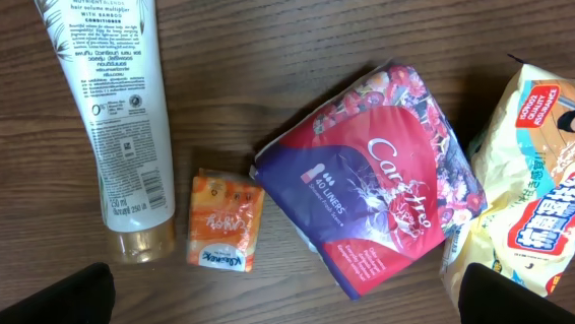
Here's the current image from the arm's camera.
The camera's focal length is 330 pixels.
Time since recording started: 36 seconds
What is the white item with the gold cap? It is a tube of hair conditioner.
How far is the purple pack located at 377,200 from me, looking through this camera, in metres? 0.215
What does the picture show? Several packaged products, including a tube of conditioner and a pack of liners, lie on a dark wooden surface with two black gripper tips at the lower corners.
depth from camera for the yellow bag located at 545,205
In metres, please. 0.244
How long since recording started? 36 seconds
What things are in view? A white tube, a small orange packet, a pink and purple pack, a cream-coloured bag, a wooden surface and two black gripper tips.
